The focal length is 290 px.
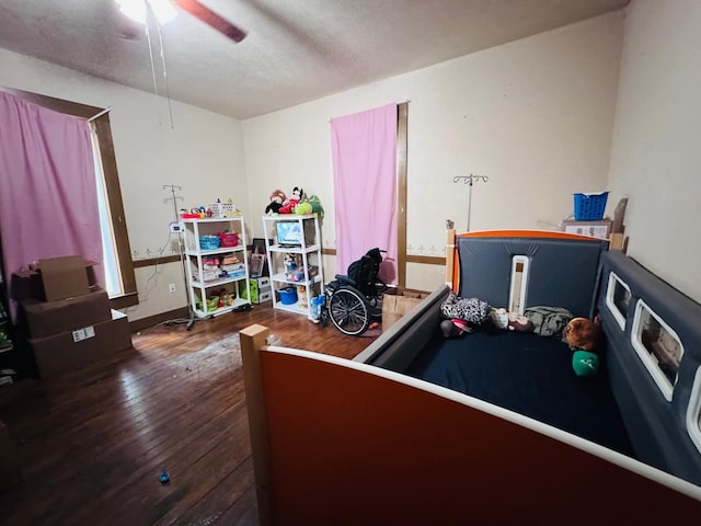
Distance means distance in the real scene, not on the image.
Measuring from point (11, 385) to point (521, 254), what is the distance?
151 inches

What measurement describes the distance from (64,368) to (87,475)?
4.41ft

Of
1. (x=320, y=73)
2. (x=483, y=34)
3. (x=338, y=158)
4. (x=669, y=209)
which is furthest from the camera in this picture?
(x=338, y=158)

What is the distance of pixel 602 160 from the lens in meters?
2.12

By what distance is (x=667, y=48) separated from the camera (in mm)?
1243

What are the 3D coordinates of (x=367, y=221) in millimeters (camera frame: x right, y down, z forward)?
(191, -463, 3227)

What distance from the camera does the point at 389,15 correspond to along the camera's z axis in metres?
1.88

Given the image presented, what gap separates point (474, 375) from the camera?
1.40 meters

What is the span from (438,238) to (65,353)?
3.36m

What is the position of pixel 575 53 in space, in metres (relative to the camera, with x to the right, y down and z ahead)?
(1.65, -1.53, 2.09)

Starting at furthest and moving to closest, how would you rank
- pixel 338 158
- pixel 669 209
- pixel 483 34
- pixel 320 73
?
pixel 338 158, pixel 320 73, pixel 483 34, pixel 669 209

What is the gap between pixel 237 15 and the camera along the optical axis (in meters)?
1.82

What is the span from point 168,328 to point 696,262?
12.9ft

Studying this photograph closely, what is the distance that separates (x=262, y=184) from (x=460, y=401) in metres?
4.02

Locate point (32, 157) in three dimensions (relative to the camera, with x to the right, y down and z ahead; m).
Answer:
(-2.57, -0.85, 2.31)

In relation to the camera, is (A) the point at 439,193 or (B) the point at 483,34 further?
(A) the point at 439,193

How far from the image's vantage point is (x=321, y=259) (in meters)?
3.71

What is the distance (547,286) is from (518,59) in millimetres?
1821

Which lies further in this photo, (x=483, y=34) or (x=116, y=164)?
(x=116, y=164)

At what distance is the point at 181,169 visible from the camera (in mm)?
3365

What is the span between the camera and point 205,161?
3.61m

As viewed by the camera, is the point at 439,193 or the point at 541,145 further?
the point at 439,193

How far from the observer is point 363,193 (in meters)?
3.19
